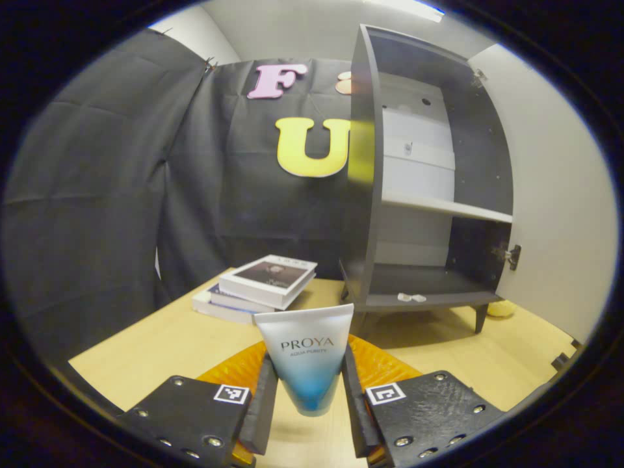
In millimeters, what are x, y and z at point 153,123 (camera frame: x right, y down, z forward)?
(-683, -555, 575)

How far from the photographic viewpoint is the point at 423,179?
587mm

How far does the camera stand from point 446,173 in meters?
0.578

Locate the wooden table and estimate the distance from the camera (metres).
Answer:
[166,341], 0.291 metres

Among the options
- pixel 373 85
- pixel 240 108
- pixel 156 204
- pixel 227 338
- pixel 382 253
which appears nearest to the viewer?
pixel 373 85

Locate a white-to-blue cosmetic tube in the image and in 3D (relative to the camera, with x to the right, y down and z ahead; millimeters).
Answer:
[306, 356], at (-3, 76, 95)

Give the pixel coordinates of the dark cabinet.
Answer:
[362,195]

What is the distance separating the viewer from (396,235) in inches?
22.92

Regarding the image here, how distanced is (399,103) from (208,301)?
3.056ft

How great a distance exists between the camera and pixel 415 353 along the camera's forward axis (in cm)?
32.8

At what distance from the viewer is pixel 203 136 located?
0.755 metres

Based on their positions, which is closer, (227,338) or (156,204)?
(227,338)

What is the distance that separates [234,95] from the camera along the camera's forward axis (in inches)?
30.90

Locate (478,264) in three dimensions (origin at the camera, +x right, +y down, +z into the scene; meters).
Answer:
(0.453, 0.090, 0.427)

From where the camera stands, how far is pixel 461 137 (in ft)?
1.659

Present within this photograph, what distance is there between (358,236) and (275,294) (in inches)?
8.23

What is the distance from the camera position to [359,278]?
341mm

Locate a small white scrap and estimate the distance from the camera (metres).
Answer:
[407, 298], 0.337 metres

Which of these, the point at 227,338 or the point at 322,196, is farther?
the point at 322,196

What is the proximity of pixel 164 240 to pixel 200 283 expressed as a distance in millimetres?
269

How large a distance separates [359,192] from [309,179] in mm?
411
